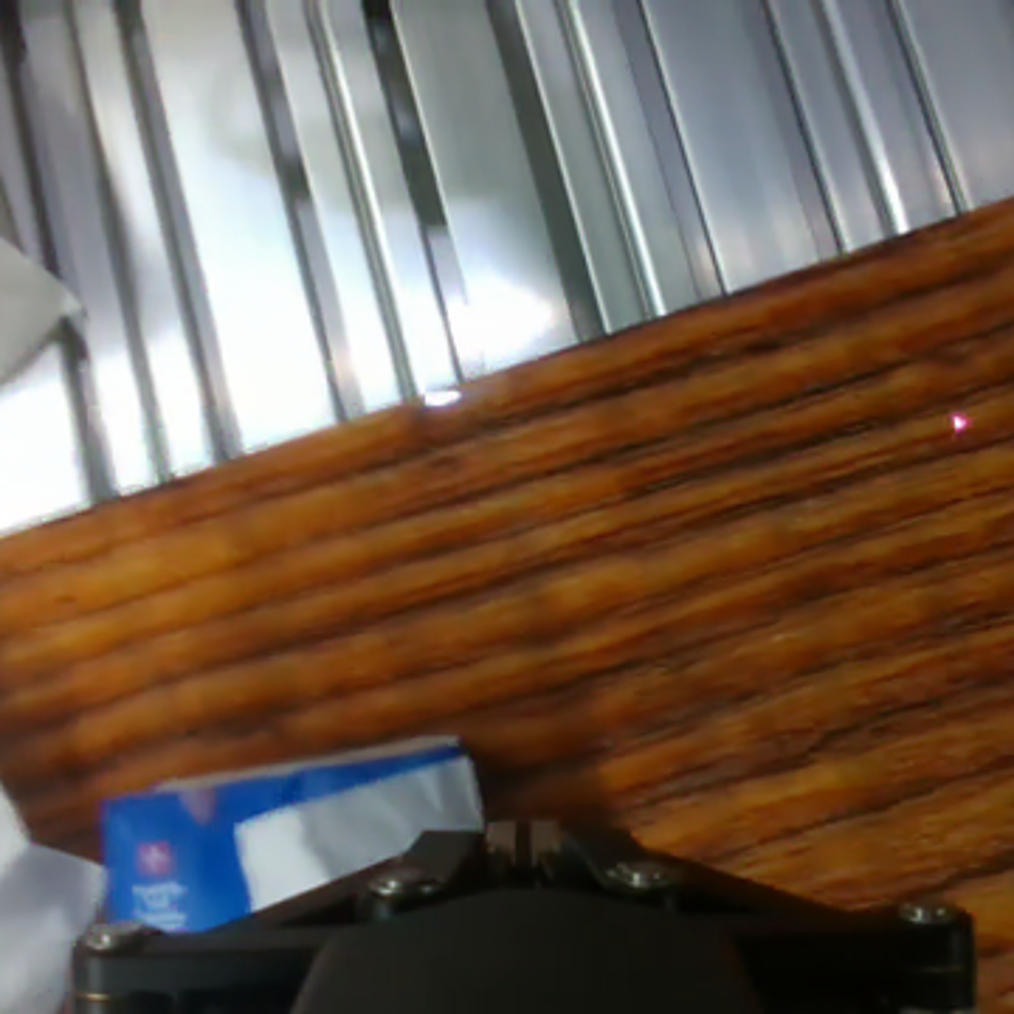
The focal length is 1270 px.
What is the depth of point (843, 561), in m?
0.383
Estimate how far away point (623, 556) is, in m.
0.386
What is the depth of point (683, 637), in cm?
38.0
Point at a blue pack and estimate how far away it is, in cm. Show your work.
Position in the image: (229, 843)
Opposite edges: (109, 871), (480, 804)
Apparent size = √((480 - 109)² + (871 - 804)²) = 377 px
True size ≈ 9.7 cm
Distance from the camera = focal length × true size / apparent size = 1270 × 9.7 / 377 = 32.7 cm
